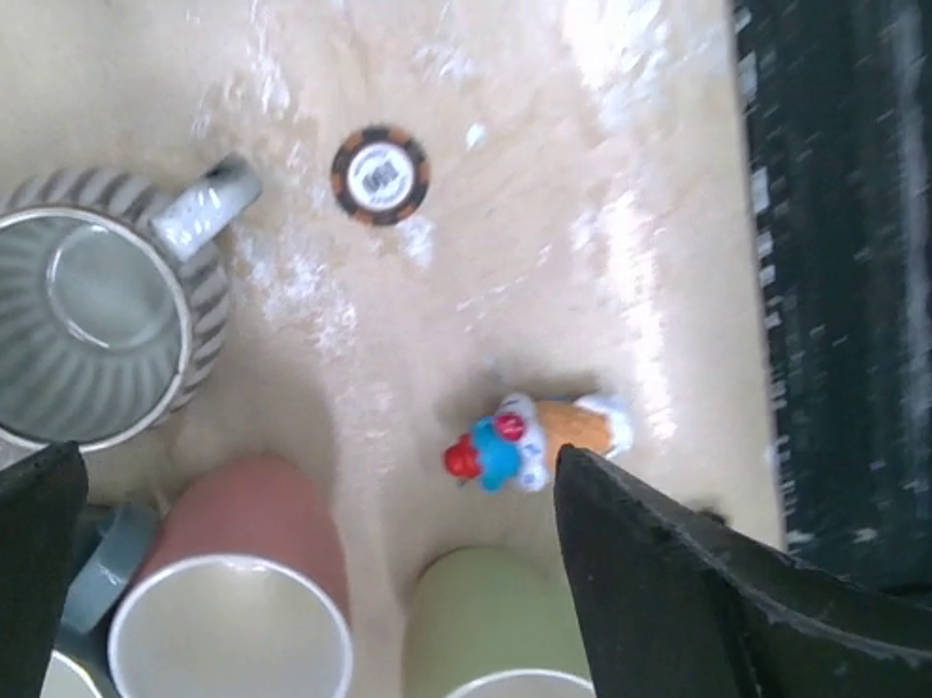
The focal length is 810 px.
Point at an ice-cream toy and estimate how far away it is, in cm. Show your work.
Pixel: (513, 439)
Endpoints: (453, 445), (634, 437)
Span in the image = sqrt((634 - 453)**2 + (445 - 437)**2) = 181 px
Physical span ~ 7.6 cm
Depth = focal length * physical span / span in the image = 810 * 7.6 / 181 = 34.0 cm
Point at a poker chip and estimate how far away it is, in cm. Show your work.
Pixel: (381, 174)
Endpoints: (345, 140), (416, 210)
Span in the image = sqrt((416 - 345)**2 + (210 - 140)**2) = 100 px
Physical span ~ 4.0 cm
Depth = focal length * physical span / span in the image = 810 * 4.0 / 100 = 32.4 cm
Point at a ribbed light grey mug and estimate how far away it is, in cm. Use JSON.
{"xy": [81, 292], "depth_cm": 33.8}
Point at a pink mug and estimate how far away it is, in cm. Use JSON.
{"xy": [230, 659], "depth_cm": 29.1}
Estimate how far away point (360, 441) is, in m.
0.36
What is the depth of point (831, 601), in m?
0.08
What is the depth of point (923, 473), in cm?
36.7
